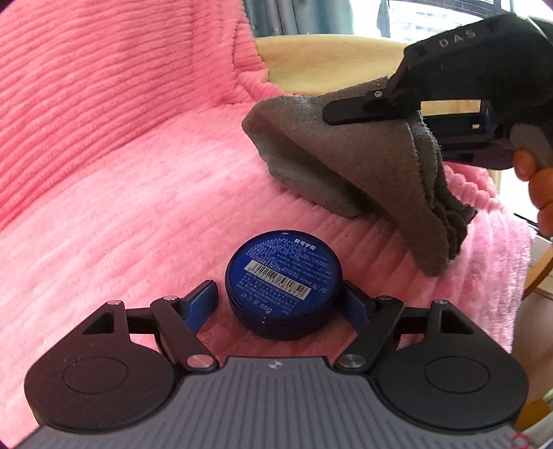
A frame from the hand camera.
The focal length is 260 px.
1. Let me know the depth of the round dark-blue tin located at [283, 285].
About 4.8 inches
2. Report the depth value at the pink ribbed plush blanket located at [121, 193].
About 10.0 inches
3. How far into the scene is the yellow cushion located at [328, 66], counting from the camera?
About 15.8 inches
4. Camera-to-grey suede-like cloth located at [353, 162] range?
About 5.6 inches
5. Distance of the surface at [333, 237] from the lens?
About 7.4 inches
